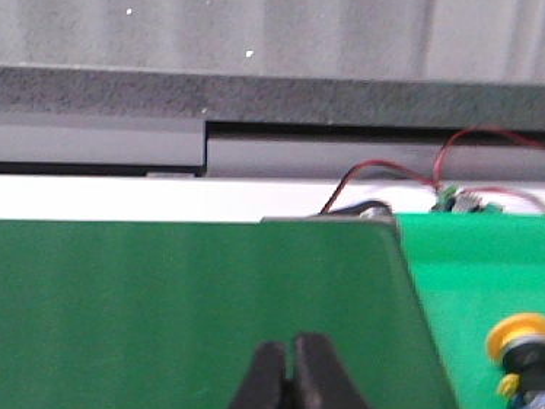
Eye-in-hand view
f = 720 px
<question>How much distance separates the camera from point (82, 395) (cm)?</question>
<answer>28.2</answer>
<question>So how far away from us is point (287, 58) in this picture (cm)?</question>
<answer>56.6</answer>
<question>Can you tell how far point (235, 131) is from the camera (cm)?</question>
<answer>58.0</answer>
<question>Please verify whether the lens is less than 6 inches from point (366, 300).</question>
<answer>no</answer>
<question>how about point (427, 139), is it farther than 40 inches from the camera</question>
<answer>no</answer>
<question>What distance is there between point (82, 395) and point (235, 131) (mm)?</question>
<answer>329</answer>
